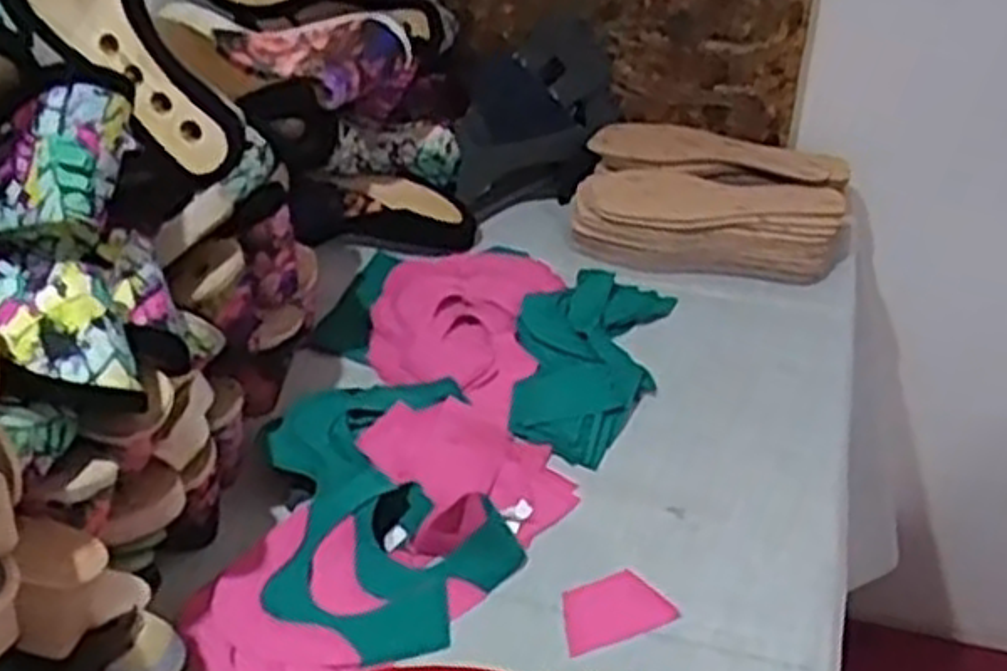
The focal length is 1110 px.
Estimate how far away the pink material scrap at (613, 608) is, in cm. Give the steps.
Edge pixels: (567, 647), (677, 608)
Actual span ≈ 8.4 cm
Span in pixels = √((677 − 567)² + (647 − 608)²) = 117 px
Depth = focal length × actual span ÷ span in pixels = 1110 × 8.4 ÷ 117 = 79.7 cm
